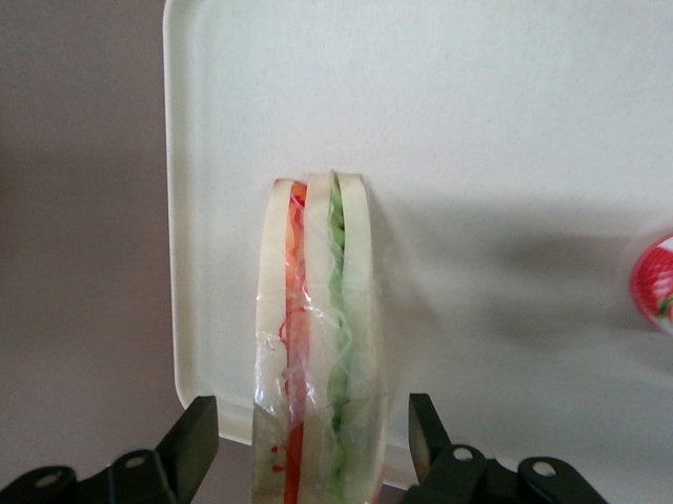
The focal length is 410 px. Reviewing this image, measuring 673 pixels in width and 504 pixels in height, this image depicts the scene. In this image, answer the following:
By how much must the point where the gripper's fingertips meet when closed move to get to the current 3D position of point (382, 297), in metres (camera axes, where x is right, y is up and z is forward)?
(0.035, 0.031, 0.051)

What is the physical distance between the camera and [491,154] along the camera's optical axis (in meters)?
0.182

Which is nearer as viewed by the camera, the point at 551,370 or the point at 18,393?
the point at 551,370

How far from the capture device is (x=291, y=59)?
19.2cm

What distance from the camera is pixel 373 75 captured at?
7.28 inches

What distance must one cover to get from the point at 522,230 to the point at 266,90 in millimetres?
139

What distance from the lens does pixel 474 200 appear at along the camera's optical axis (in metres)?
0.189

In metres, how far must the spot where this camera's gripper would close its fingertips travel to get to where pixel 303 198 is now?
0.082

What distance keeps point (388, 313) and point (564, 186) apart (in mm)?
102

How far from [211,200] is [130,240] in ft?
0.217

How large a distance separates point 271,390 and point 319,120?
4.96 inches

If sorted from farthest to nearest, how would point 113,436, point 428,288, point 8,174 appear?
point 113,436, point 8,174, point 428,288

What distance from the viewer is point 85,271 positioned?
26.5 centimetres

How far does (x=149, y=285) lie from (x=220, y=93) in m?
0.126

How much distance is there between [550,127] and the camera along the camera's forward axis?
0.568ft

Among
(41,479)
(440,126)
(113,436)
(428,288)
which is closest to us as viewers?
(41,479)

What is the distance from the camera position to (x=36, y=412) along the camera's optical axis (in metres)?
0.320

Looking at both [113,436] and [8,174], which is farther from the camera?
[113,436]

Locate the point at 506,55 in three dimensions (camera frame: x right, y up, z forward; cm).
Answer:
(7.0, 8.5, 17.0)

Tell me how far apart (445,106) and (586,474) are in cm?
20.2

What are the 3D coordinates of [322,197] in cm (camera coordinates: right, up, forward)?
(-0.8, 2.7, 18.0)

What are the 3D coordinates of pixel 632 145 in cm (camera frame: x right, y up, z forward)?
(12.1, 4.7, 16.8)

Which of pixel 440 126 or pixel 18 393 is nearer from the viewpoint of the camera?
pixel 440 126

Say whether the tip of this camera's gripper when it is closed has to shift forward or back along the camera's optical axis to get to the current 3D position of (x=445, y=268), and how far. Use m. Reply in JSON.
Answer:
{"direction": "forward", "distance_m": 0.039}

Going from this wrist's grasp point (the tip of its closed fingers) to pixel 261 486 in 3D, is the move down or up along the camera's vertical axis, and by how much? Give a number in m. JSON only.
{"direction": "down", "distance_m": 0.024}

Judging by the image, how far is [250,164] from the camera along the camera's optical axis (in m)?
0.212

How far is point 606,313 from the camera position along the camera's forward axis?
7.42 inches
